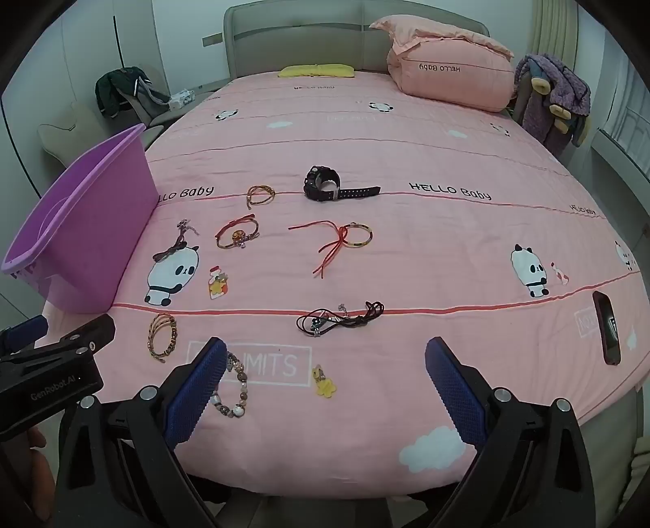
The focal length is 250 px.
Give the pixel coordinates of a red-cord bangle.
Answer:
[345, 239]

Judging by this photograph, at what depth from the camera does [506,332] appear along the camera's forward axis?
0.867 ft

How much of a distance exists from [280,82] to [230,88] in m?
0.305

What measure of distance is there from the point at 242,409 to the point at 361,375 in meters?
0.132

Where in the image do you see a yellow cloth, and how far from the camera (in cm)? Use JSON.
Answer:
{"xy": [316, 70], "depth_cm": 112.6}

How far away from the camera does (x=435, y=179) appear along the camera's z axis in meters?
0.465

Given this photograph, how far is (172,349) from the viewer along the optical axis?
0.260 meters

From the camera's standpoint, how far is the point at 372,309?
0.289 metres

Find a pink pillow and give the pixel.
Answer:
[450,77]

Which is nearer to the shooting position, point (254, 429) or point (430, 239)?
point (254, 429)

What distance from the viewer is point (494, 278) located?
1.037ft

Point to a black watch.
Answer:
[325,185]

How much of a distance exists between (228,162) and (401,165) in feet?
1.317

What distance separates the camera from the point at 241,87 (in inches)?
41.49

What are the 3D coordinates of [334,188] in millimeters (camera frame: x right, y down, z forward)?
(15, -164, 443)

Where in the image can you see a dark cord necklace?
[341,319]

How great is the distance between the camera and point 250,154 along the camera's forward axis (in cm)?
53.4

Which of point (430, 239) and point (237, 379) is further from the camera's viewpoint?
point (430, 239)

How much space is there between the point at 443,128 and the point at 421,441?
2.819 feet

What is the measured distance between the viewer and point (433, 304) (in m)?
0.293

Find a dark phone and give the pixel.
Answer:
(607, 327)

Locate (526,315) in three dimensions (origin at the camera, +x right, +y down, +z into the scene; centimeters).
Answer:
(29.3, 5.7, 27.6)

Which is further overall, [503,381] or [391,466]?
[503,381]
